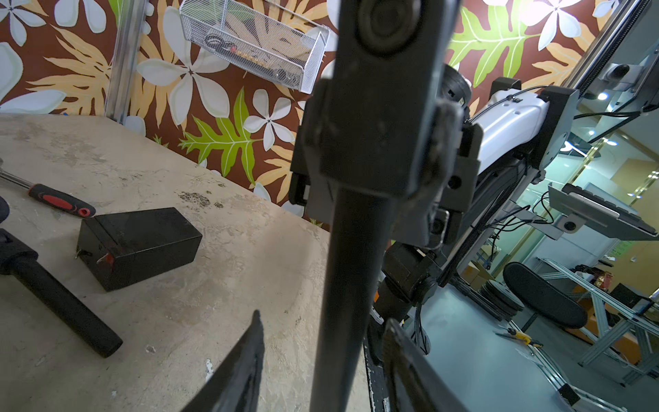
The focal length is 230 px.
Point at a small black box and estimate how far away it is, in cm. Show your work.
Pixel: (131, 245)
Endpoints: (130, 211), (149, 277)
Size in pixels = sqrt((149 - 130)^2 + (277 - 211)^2) = 69 px
Real size ≈ 7.9 cm
Depth = focal length * real size / size in pixels = 230 * 7.9 / 69 = 26.3 cm
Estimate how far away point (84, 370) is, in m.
0.19
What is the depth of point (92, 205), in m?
0.31
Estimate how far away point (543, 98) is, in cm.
28.7
